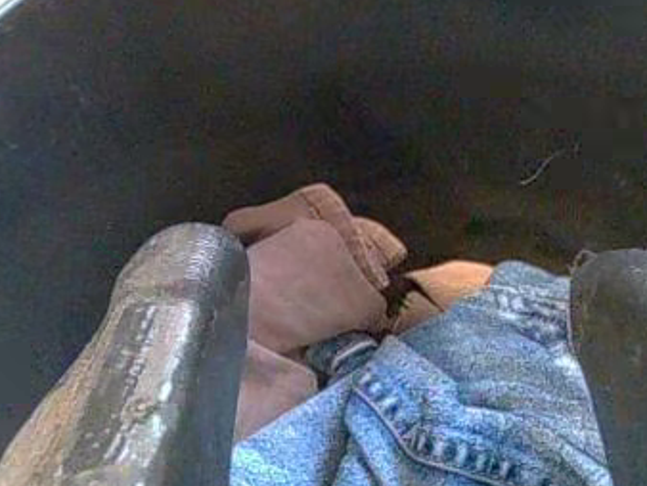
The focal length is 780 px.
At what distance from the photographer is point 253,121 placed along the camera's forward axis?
0.29 metres

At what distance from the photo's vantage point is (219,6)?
0.823 ft

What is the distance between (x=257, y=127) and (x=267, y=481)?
0.12 m

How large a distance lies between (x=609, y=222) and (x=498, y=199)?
48 mm

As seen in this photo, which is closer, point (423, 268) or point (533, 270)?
point (533, 270)

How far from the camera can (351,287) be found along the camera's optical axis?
0.974 ft

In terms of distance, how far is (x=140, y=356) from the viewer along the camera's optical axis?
0.07 meters

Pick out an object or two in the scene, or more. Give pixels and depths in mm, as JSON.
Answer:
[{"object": "brown garment", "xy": [309, 276], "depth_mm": 291}]

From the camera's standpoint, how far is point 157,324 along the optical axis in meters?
0.07

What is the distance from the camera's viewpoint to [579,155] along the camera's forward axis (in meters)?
0.31

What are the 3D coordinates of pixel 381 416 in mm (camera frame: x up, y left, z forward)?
(-57, -19, 264)

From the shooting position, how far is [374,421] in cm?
26.3

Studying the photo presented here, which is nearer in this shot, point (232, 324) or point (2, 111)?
point (232, 324)

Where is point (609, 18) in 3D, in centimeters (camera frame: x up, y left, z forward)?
(7.5, -9.6, 25.6)

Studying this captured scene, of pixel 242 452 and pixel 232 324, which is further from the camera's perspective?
pixel 242 452

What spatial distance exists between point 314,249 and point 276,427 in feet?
0.22

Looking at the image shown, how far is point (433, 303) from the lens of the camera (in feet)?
1.17

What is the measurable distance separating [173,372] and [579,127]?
0.26 metres
